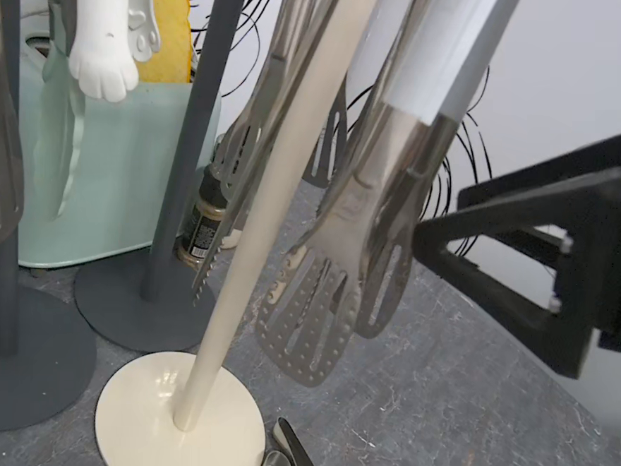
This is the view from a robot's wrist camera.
From the viewpoint of this photo, the pale green container located at (91, 178) is 39 cm away.
The estimated depth of the spot at pixel (306, 80) from the camera is 23 cm.
The spot at pixel (72, 253) sits 42 cm from the camera.
The spot at pixel (189, 165) sits 38 cm from the camera.
The distance separating the spot at pixel (189, 165) and the pale green container located at (91, 178) is roughly 9 cm.
The camera depth at the spot at pixel (380, 426) is 45 cm.
Of the two, the spot at pixel (564, 300) and the spot at pixel (152, 287), the one nearest the camera is the spot at pixel (564, 300).
